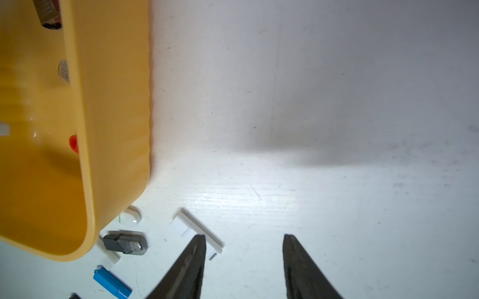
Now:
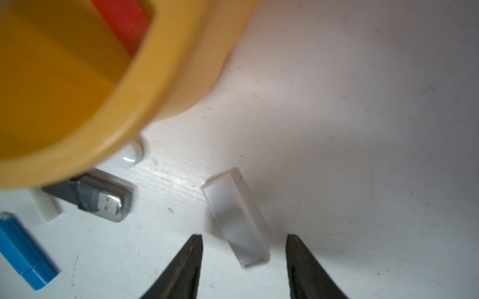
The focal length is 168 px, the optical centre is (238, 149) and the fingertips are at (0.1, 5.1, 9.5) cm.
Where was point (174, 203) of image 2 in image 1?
[165, 236]
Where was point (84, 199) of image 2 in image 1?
[124, 248]
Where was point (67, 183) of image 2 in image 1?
[114, 242]
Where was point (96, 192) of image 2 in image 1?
[127, 242]
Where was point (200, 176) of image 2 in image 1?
[170, 217]
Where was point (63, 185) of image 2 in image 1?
[113, 244]
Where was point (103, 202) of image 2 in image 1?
[133, 247]
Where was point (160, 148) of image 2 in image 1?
[146, 209]
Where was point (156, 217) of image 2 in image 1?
[160, 246]
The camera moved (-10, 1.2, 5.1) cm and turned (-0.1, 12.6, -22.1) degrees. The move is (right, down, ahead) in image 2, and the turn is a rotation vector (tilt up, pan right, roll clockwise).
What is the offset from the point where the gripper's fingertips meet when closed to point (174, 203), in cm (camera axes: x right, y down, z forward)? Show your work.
Match in image 1: (165, 236)
Lens distortion: small
Without the rotation = (165, 236) rotated by (0.1, -12.6, 22.1) degrees = (83, 202)
Disparity in x = 83 - 174 = -91 px
Pixels from centre = 83 - 238 = -155 px
Depth = (focal length * move right - pixels from centre * move ahead) / disparity = (168 * (-10) - (-155) * 5.1) / (-91) = (-1680 - (-790.5)) / (-91) = -889.5 / (-91) = 9.8 cm
Right of the camera: about -3.8 cm
Down from the camera: about 3.0 cm
From the fingertips = (right, down, depth) - fingertips = (-3.8, 3.0, 9.8) - (0.1, 5.1, 9.5) = (-3.9, -2.1, 0.3) cm
Between the fingers? maybe
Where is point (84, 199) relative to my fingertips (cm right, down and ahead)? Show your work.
Match in image 1: (124, 248)
Lens distortion: small, but non-square pixels can throw off triangulation
Depth: about 9.8 cm
Right of the camera = (x - centre x) * depth / focal length = (84 - 238) * 9.8 / 168 = -9.0 cm
Down from the camera = (y - centre y) * depth / focal length = (199 - 149) * 9.8 / 168 = 2.9 cm
From the fingertips = (right, down, depth) - fingertips = (-9.0, 2.9, 9.8) - (0.1, 5.1, 9.5) = (-9.1, -2.2, 0.3) cm
Between the fingers? no
